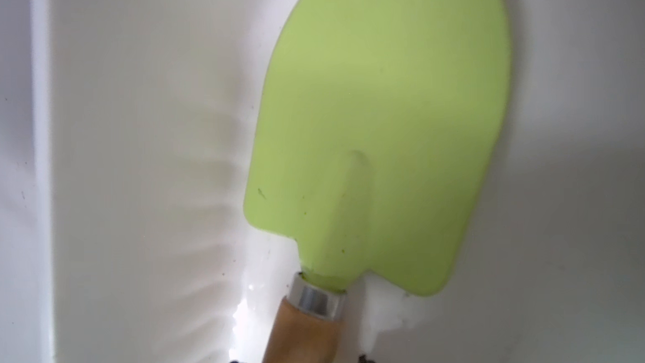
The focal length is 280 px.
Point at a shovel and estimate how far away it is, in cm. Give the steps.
Location: (384, 100)
Opposite edges: (245, 195), (463, 233)
Size in pixels = √((463 - 245)² + (233 - 195)²) = 221 px
Actual size ≈ 6.8 cm
Distance from the camera = focal length · actual size / size in pixels = 280 · 6.8 / 221 = 8.6 cm
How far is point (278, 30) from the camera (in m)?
0.096
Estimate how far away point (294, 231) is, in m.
0.093
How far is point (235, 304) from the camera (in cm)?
12.0
